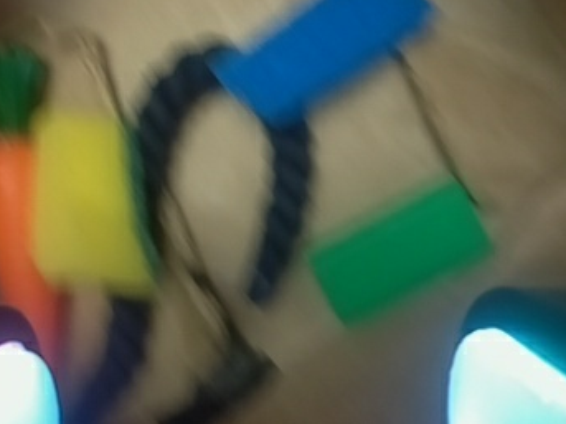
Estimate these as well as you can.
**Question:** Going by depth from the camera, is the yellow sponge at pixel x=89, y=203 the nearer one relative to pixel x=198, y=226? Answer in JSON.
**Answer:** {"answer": true}

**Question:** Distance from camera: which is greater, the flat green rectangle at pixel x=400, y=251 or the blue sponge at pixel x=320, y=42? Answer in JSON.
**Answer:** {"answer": "flat green rectangle"}

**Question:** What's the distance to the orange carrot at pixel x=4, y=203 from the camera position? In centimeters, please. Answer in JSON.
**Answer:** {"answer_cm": 17.9}

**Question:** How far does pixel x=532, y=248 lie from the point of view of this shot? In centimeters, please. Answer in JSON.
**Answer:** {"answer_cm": 20.9}

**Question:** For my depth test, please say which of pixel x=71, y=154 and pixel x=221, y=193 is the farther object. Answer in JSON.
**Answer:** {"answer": "pixel x=221, y=193"}

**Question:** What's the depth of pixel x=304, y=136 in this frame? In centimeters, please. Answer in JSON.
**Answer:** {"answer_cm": 19.6}

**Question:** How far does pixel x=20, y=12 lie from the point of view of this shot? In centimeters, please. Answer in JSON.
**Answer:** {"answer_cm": 19.0}

